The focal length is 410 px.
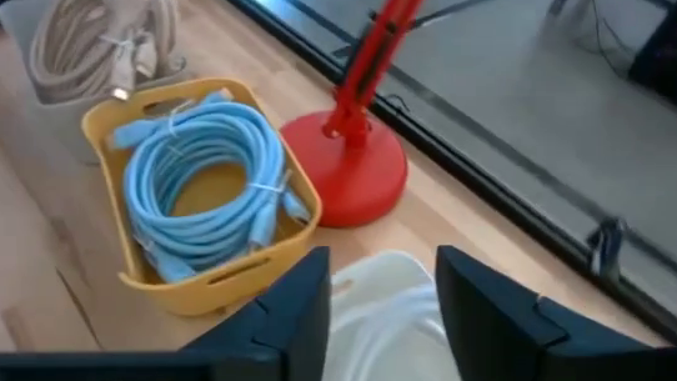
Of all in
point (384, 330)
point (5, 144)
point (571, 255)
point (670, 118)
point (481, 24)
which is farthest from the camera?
point (481, 24)

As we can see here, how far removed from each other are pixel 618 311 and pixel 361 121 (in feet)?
0.969

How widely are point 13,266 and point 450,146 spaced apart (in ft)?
1.393

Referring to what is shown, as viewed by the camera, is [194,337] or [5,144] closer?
[194,337]

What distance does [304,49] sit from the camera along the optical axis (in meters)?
0.567

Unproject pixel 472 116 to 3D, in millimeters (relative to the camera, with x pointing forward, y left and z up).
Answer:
(1899, -635, 347)

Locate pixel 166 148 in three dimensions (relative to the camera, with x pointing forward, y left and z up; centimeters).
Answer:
(35.8, 14.8, 3.7)

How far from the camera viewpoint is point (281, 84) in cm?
53.1

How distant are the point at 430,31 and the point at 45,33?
2.241m

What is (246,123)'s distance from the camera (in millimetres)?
344

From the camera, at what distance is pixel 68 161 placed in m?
0.419

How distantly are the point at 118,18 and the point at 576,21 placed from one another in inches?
115.75

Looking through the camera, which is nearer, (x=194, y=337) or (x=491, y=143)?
(x=194, y=337)

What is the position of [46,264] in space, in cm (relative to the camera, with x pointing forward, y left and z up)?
(34.5, 24.4, -6.2)

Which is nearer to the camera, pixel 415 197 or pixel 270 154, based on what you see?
pixel 270 154

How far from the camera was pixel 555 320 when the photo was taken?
0.066 metres

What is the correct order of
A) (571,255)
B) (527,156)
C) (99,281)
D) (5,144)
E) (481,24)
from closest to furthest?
(99,281), (571,255), (5,144), (527,156), (481,24)

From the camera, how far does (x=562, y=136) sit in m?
1.843

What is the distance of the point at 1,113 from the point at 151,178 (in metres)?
0.245

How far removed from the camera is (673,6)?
194.1 centimetres

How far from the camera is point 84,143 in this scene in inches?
15.43

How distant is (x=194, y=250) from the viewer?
0.301 m

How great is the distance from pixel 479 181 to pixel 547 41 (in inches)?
94.73
